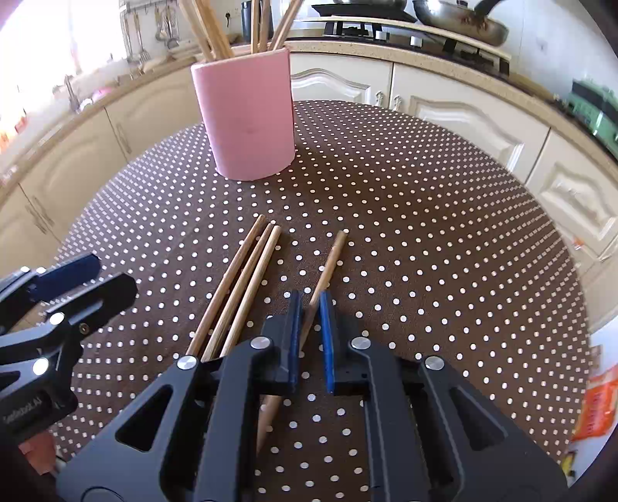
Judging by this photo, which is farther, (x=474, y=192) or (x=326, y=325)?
(x=474, y=192)

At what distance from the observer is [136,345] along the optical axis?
10.7 centimetres

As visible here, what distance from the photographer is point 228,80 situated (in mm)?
131

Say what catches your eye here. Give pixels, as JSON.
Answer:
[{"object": "orange packet", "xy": [594, 404]}]

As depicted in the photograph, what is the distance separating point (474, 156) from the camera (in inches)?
9.18

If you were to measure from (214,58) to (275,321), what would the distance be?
0.218 meters

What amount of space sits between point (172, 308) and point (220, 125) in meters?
0.137

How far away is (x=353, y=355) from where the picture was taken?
0.075 m

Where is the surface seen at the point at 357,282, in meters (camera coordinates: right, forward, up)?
(0.027, 0.136, -0.026)

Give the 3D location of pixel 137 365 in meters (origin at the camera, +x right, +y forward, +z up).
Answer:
(-0.103, 0.099, -0.076)

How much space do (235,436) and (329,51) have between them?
0.689 m

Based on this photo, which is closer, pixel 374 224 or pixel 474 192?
pixel 374 224

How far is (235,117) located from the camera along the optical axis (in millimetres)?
156

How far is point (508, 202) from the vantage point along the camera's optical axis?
7.08 inches

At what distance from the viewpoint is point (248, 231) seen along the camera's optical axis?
6.42 inches

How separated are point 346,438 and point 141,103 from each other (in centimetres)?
105.3

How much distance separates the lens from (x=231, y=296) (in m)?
0.127

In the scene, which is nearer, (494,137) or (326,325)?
(326,325)
